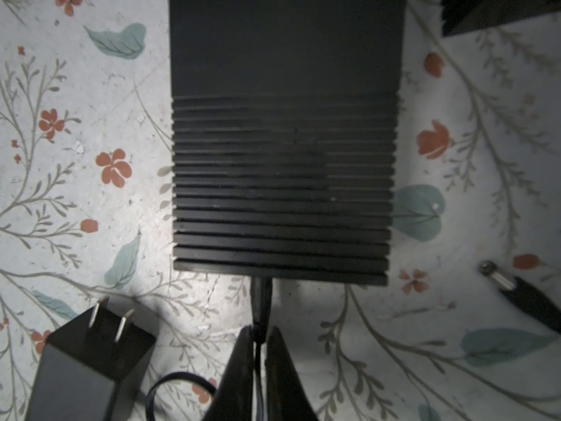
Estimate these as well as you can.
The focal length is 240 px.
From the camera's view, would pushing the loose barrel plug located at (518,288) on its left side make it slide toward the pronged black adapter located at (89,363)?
no

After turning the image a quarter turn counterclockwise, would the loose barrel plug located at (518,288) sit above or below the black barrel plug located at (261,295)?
above

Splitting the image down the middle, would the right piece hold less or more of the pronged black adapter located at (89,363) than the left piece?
less

